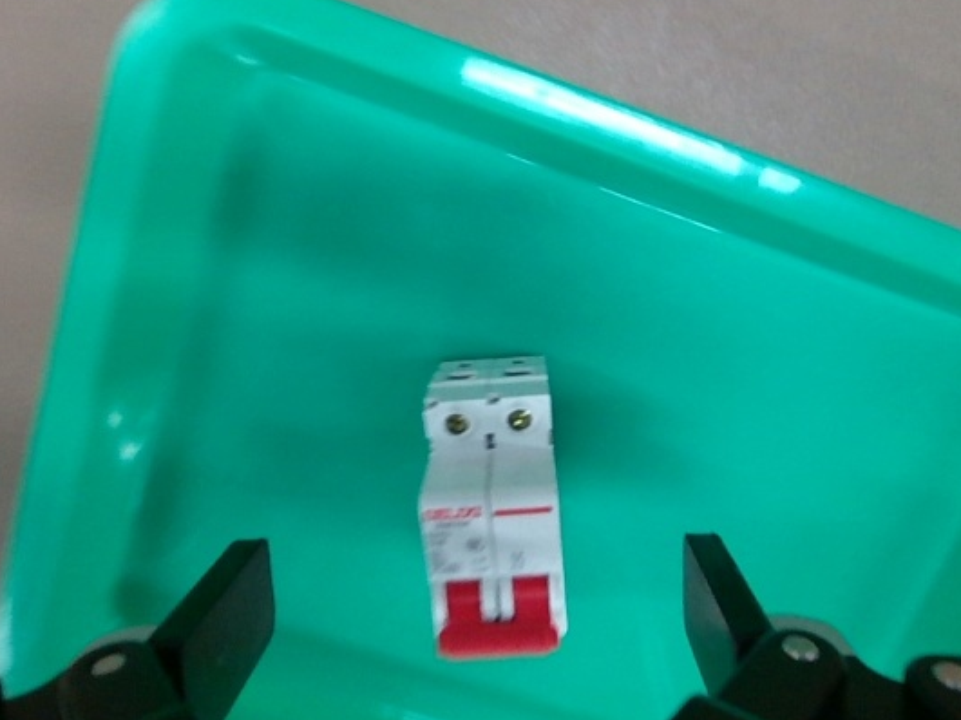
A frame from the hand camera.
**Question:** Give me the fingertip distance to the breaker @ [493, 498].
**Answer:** 0.8in

